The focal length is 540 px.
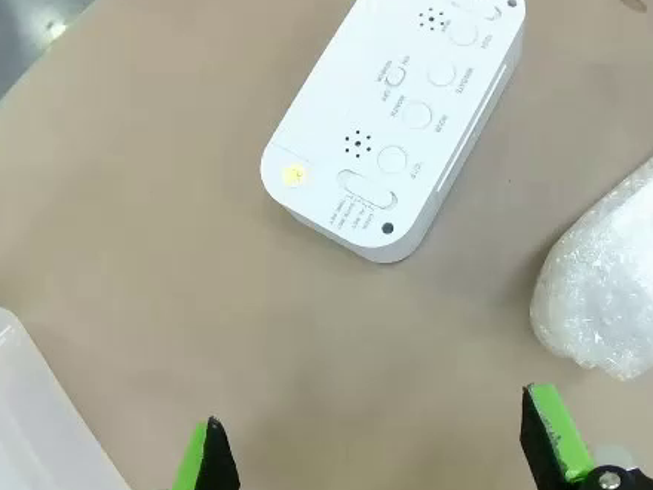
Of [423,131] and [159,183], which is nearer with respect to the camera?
[423,131]

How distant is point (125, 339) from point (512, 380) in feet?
0.652

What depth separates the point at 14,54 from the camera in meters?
1.495

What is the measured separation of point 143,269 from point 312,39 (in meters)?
0.152

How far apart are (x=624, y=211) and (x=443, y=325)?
0.105m

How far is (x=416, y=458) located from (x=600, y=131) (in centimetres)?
18.0

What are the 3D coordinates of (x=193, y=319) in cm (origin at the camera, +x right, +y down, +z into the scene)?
(-6.8, 3.8, 26.6)

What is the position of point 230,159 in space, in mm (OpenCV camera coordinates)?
(-50, -44, 274)

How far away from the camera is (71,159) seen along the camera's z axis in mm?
298

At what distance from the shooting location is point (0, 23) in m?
1.542

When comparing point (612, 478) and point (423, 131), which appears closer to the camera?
point (612, 478)

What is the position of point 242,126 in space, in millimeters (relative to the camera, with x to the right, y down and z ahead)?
(-44, -62, 275)

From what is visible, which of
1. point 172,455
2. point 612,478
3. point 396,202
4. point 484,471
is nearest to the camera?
point 612,478

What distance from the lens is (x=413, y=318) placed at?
0.243 metres

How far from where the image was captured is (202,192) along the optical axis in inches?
10.82

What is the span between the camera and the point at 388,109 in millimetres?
210

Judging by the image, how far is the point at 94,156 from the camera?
0.294m

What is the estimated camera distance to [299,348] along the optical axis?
0.829 feet

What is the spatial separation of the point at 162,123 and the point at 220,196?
0.192 ft

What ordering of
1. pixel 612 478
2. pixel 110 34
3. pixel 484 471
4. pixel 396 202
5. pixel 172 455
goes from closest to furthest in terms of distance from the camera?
pixel 612 478, pixel 396 202, pixel 484 471, pixel 172 455, pixel 110 34

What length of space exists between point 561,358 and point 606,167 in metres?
0.093

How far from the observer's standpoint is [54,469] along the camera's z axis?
0.667 ft

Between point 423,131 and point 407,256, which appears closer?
point 423,131
